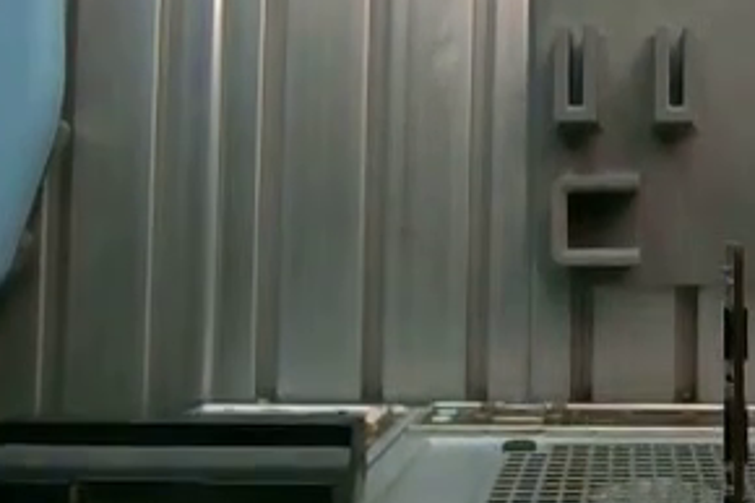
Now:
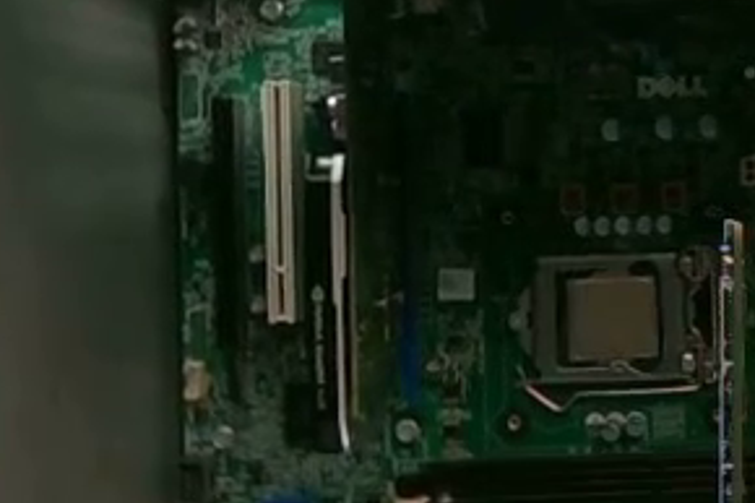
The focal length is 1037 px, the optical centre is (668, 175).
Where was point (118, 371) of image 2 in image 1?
out of view
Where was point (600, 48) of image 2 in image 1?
hidden
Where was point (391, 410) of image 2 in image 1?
out of view
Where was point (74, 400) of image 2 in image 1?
out of view
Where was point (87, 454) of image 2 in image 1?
out of view
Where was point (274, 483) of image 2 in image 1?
out of view
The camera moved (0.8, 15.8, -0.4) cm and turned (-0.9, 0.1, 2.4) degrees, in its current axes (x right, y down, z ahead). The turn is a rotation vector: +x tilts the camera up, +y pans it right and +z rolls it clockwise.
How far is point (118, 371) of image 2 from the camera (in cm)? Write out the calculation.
Match in image 1: out of view, so can't triangulate
Depth by eye ≈ 33.2 cm
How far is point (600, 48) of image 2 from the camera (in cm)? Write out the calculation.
Match in image 1: hidden, so can't triangulate
Depth by eye ≈ 38.2 cm
